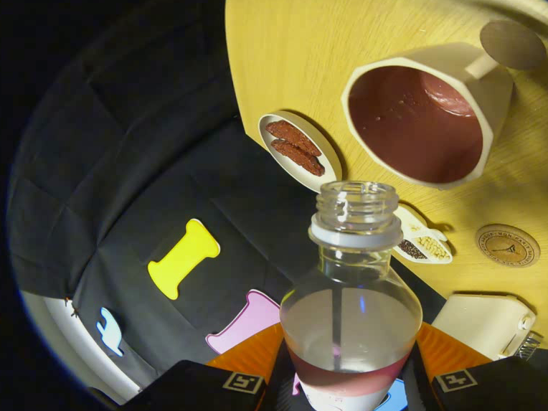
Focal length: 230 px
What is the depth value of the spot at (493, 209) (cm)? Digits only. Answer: 19.3
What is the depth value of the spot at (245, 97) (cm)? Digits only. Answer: 48.3
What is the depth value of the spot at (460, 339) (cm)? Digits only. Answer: 23.9
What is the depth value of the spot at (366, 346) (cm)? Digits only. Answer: 7.0
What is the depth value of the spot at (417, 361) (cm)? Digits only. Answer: 6.6
